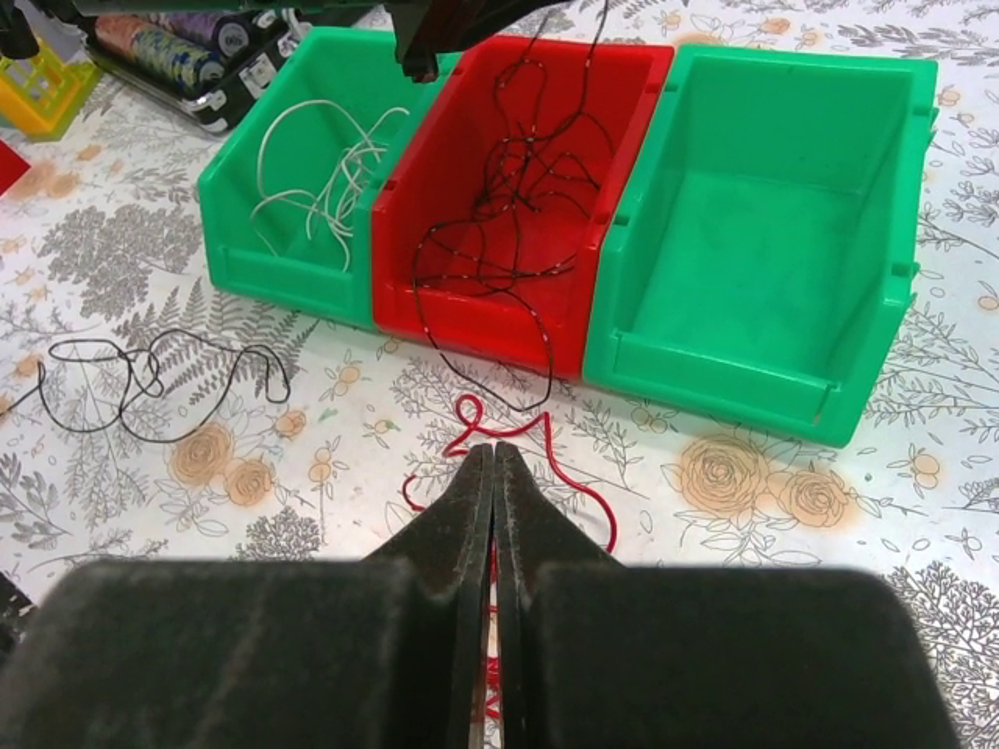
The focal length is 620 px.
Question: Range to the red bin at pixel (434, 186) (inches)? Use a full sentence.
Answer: Seen from the camera, the red bin at pixel (434, 186) lies at a depth of 13.4 in.

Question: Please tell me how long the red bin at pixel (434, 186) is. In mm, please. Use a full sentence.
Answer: Physically, the red bin at pixel (434, 186) is about 182 mm in length.

